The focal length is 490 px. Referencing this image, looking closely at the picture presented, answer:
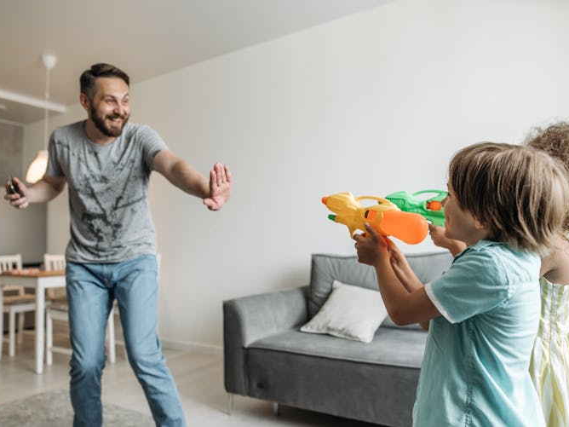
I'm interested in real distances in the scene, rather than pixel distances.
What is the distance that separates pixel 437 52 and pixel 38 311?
10.1 ft

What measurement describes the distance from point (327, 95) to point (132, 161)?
5.67 ft

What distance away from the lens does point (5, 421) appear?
236 centimetres

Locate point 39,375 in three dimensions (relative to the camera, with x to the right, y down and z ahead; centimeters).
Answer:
(-159, 105, 320)

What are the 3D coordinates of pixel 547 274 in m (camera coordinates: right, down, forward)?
(0.57, 0.13, 1.07)

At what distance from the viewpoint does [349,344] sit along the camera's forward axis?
2.25 m

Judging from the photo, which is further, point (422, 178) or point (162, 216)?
point (162, 216)

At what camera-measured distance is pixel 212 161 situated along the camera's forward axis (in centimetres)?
383

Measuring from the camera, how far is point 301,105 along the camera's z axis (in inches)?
132

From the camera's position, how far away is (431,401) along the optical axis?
90 centimetres

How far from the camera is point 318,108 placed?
3.26m

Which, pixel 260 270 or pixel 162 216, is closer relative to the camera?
pixel 260 270

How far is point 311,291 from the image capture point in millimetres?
2883

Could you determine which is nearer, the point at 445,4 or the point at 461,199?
the point at 461,199

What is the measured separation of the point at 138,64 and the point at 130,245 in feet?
8.43

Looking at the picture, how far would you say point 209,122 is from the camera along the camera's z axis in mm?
3845

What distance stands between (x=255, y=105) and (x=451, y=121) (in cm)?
143

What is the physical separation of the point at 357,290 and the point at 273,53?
1818 millimetres

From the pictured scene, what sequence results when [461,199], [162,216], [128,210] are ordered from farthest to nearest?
[162,216] > [128,210] > [461,199]

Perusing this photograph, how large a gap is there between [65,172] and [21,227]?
148 inches

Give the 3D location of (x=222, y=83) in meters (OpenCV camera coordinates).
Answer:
(-0.47, -1.00, 3.78)

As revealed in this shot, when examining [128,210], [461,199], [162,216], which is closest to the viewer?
[461,199]

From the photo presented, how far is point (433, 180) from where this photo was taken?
280 cm
